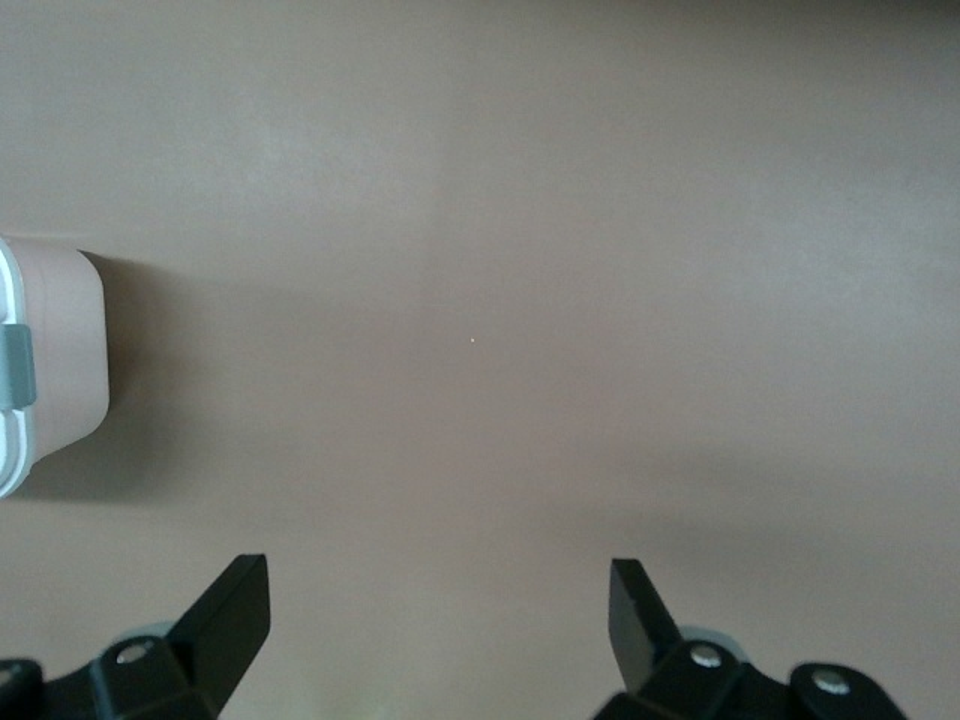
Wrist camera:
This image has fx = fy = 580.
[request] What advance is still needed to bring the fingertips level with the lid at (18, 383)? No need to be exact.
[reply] It's 10 in.
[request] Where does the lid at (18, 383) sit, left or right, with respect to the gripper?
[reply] I'm going with left.
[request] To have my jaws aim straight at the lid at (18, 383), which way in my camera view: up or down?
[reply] Shift up.
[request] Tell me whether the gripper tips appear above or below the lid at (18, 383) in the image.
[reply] In the image, the gripper tips are below the lid at (18, 383).
